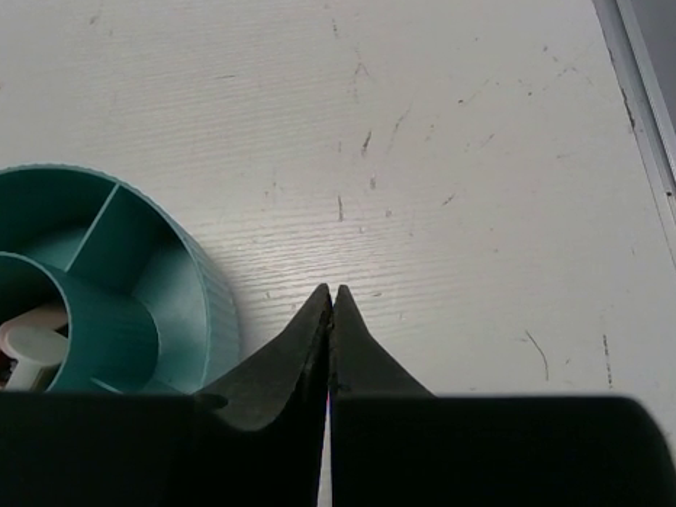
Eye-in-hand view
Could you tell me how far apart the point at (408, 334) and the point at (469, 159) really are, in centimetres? About 11.2 cm.
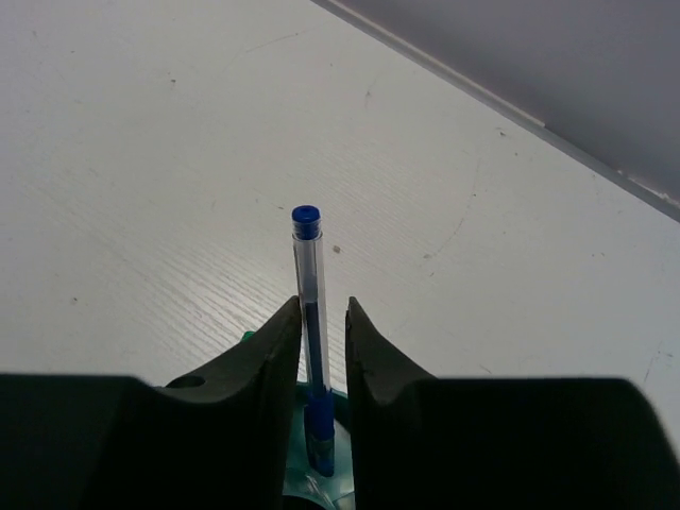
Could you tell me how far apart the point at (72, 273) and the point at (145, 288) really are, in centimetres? About 5.1 cm.
